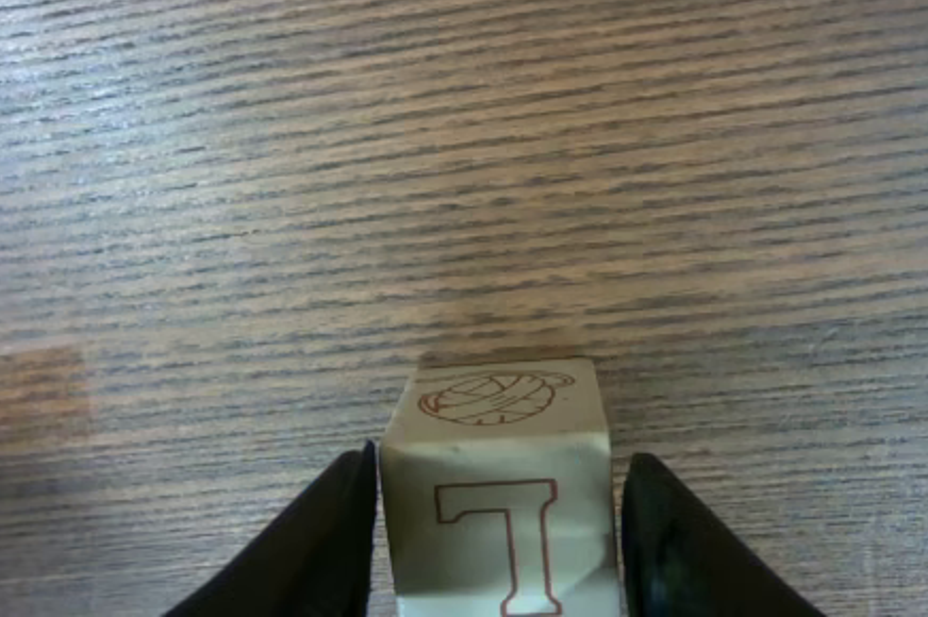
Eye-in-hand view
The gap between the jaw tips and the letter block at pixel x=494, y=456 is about 0.4 inches.
